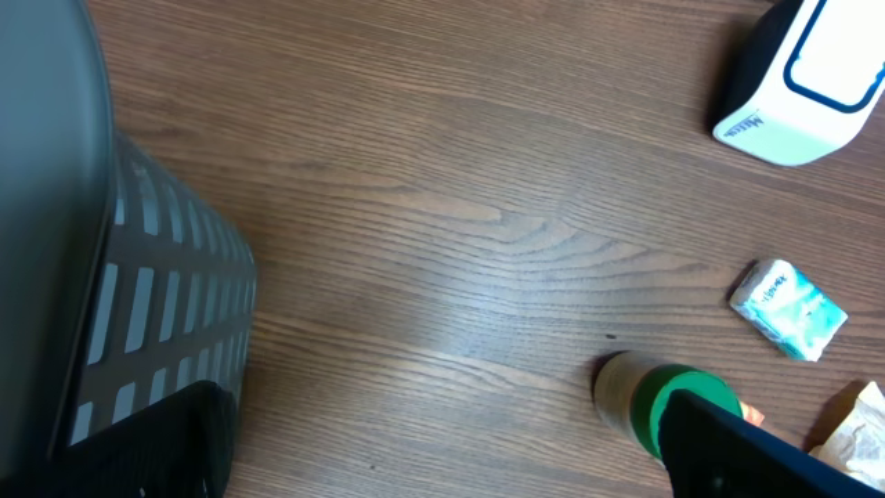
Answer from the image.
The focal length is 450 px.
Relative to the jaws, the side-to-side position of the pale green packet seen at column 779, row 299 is two hundred seventy-two millimetres to the right.
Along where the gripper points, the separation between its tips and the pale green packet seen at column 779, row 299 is two hundred thirty-seven millimetres.
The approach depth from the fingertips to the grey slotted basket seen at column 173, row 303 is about seventy-seven millimetres.
